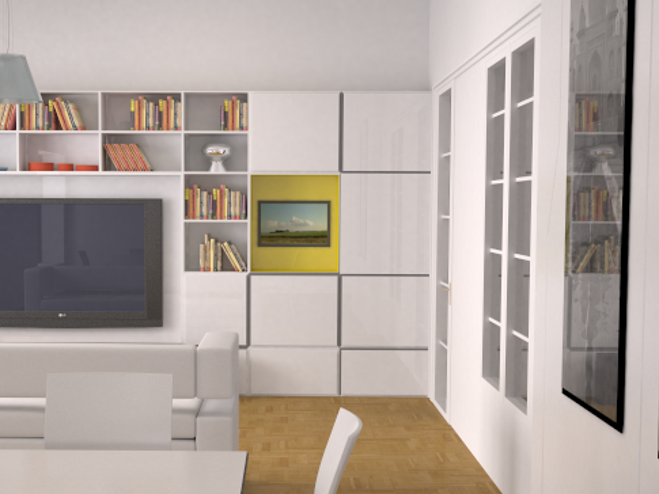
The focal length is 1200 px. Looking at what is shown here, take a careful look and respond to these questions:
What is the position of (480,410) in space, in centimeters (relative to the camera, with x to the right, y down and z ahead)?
(91, 99, 733)

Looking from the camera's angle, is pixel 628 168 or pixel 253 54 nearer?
pixel 628 168

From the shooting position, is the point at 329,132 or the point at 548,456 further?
the point at 329,132

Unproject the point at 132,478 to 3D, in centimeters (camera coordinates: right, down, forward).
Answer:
(-60, 71, 364)

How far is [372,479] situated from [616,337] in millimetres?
3369

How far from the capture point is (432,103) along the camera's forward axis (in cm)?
959

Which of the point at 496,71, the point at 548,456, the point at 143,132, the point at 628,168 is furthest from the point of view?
the point at 143,132

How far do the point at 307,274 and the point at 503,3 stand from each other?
363 cm

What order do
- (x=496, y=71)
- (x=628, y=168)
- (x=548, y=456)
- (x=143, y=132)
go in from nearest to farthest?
(x=628, y=168) < (x=548, y=456) < (x=496, y=71) < (x=143, y=132)

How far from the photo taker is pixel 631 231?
3.63 m

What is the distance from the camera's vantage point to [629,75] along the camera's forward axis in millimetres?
3643

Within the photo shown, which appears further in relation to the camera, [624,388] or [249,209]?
[249,209]

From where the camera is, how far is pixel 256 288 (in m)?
9.78

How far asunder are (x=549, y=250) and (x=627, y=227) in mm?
1084

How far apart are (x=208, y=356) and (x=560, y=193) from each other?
2.17m

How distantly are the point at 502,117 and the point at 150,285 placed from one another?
4.03 m

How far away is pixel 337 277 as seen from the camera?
980 centimetres

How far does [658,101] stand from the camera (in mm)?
3390

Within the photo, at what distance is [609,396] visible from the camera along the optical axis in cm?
377

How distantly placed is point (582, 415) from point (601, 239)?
665 mm

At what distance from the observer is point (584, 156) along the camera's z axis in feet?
13.5

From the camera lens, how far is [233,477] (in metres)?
3.68

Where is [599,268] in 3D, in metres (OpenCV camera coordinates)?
(0.86, 0.07, 3.91)
